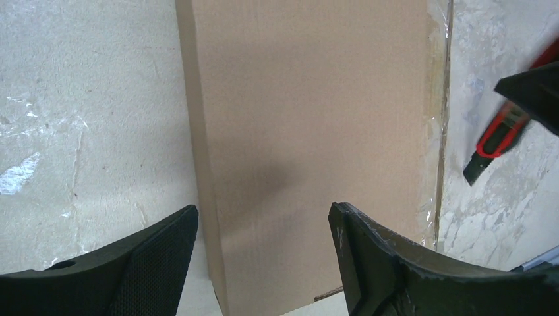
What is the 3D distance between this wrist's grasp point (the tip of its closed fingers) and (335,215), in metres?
0.036

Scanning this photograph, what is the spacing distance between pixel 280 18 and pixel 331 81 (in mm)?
47

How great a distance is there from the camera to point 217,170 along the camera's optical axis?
152 millimetres

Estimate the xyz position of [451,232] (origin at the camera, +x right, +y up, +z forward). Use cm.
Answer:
(21.1, -9.0, 35.3)

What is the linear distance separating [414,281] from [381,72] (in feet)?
0.504

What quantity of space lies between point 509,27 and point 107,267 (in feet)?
1.487

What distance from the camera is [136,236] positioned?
0.101 m

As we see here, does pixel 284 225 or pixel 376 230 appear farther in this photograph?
pixel 284 225

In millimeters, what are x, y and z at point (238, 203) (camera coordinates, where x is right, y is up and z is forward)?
(-26, -25, 160)

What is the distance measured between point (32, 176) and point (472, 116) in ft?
1.362

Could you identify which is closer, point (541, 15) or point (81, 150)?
point (81, 150)

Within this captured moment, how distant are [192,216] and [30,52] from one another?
0.136 meters

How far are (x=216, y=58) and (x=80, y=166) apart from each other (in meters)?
0.116

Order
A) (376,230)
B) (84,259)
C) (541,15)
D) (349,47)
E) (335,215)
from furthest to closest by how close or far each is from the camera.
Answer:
1. (541,15)
2. (349,47)
3. (335,215)
4. (376,230)
5. (84,259)

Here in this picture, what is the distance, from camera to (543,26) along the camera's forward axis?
366 mm

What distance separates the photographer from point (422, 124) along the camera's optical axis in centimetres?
21.1

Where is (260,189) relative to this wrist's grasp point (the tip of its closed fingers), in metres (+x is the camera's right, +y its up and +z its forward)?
(-0.006, 0.008, 0.017)

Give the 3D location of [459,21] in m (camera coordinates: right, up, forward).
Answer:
(0.189, 0.149, 0.300)

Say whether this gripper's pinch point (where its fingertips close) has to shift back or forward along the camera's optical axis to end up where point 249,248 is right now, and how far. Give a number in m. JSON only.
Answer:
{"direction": "forward", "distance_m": 0.020}

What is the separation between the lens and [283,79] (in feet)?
0.525

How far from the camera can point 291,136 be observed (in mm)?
168

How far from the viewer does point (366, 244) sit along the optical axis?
0.102 meters

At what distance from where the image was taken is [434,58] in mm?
205

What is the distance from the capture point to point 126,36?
0.178m

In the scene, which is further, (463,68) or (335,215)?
(463,68)

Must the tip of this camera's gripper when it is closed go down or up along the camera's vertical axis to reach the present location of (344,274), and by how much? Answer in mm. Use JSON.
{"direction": "down", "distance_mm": 32}

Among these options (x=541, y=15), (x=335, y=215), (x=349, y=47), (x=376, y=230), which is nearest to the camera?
(x=376, y=230)
